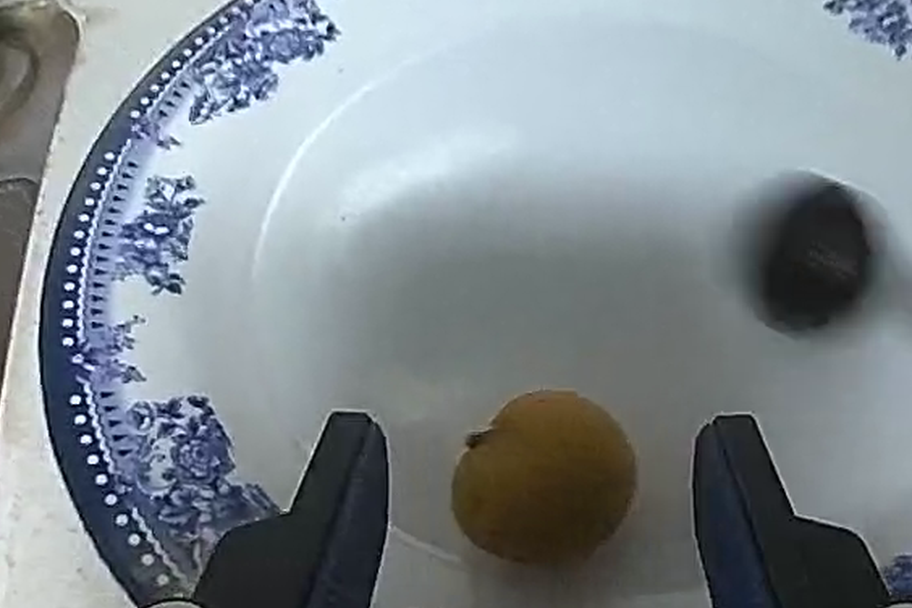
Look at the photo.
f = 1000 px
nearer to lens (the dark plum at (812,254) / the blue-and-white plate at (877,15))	dark plum
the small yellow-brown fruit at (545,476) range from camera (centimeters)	14
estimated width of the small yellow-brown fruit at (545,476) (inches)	1
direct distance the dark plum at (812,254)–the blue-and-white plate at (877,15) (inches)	3
